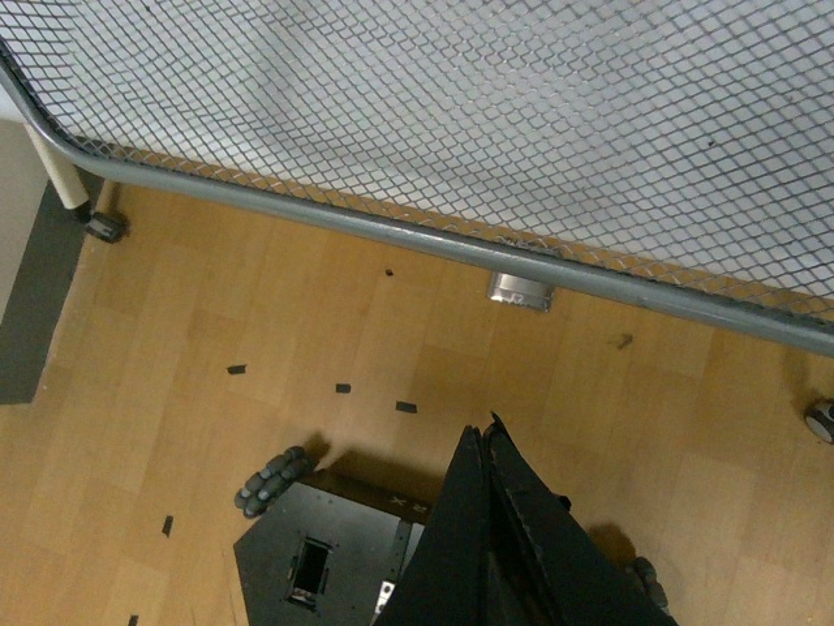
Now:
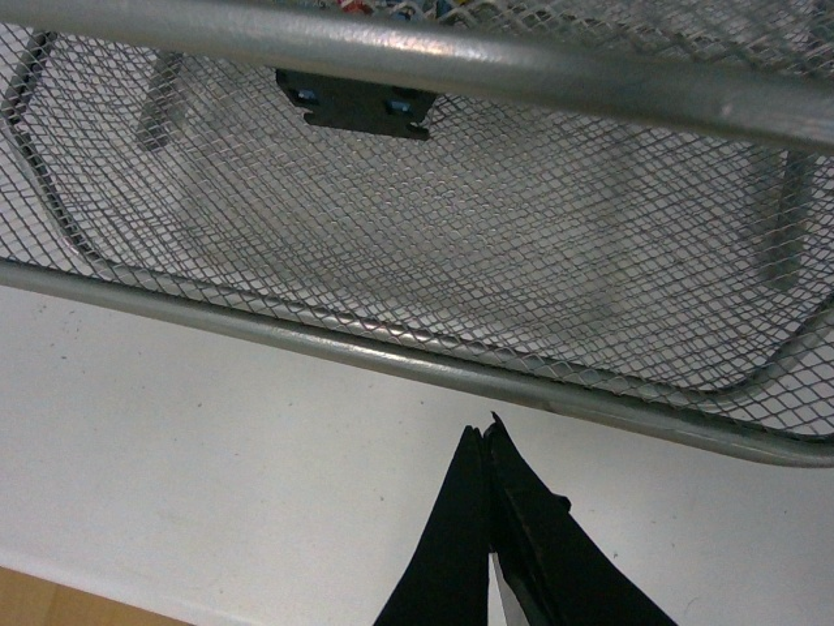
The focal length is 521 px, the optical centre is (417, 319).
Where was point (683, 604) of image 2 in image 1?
out of view
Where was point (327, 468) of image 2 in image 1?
[501, 47]
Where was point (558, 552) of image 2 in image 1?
on the gripper
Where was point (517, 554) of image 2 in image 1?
on the gripper
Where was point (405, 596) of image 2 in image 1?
on the gripper
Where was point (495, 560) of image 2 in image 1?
on the gripper
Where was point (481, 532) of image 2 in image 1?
on the gripper
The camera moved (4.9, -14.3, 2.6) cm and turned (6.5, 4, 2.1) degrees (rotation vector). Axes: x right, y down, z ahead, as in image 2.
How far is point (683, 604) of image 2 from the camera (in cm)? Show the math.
Match in image 1: out of view, so can't triangulate
Depth: about 17.8 cm
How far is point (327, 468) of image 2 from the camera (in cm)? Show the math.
Match in image 1: (501, 47)
Lens distortion: small
With the camera's turn undone = (501, 47) rotated by (-6.5, -4, -2.1) degrees = (452, 118)
Shift in y = 118 - 468 = -350 px
Pixels from centre = 118 - 319 = -201 px
Depth = (focal length * move down - pixels from centre * move ahead) / shift = (521 * (-14.3) - (-201) * 2.6) / (-350) = (-7450.3 - (-522.6)) / (-350) = -6927.7 / (-350) = 19.8 cm
